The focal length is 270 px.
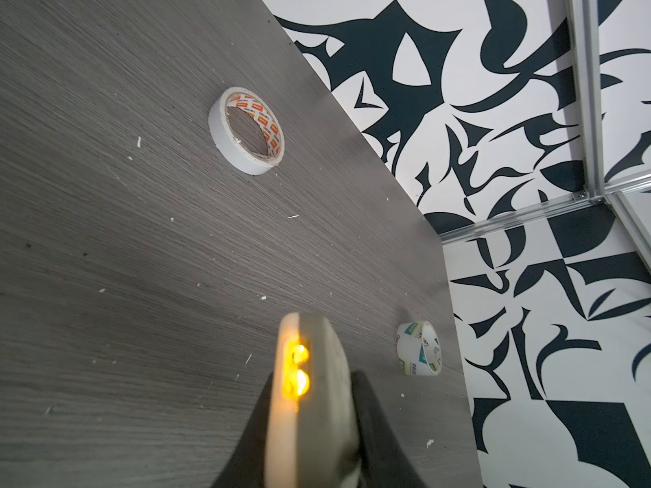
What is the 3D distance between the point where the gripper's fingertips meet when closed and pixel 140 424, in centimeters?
16.3

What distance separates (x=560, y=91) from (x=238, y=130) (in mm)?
677

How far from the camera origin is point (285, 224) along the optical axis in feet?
1.141

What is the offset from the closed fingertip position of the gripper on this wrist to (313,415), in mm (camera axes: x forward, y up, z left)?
(-32, 11, -2)

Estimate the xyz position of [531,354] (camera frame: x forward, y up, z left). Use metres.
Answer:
(0.746, -0.269, -0.536)

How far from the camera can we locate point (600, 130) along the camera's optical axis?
24.31 inches

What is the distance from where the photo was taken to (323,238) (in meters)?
0.405

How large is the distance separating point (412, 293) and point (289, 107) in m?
0.444

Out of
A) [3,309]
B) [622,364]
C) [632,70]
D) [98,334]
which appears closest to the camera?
[3,309]

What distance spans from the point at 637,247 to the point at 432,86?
0.627 meters

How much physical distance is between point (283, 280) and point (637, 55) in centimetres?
75.8

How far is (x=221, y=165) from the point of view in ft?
0.951

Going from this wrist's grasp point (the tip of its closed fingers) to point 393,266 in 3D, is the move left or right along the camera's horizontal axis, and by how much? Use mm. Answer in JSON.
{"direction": "right", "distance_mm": 146}

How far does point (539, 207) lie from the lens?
0.853 meters

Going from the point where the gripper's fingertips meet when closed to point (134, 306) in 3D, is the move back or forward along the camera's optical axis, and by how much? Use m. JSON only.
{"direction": "forward", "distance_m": 0.100}

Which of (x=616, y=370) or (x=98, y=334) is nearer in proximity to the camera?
(x=98, y=334)

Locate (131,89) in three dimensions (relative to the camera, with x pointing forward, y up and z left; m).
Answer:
(0.230, 0.129, 0.173)

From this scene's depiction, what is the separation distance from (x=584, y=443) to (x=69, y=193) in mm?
969

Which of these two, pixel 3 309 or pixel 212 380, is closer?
pixel 3 309

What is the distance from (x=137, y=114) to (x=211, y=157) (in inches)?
2.82

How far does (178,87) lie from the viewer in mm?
269

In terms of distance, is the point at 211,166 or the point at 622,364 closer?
the point at 211,166

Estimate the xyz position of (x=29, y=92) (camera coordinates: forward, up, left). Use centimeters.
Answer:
(17.5, 9.7, 20.3)

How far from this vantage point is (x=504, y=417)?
0.729 m

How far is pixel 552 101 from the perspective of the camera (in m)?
0.600

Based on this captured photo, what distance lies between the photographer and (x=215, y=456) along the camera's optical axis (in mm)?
216

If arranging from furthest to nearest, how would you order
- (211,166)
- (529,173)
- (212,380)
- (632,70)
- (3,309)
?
1. (529,173)
2. (632,70)
3. (211,166)
4. (212,380)
5. (3,309)
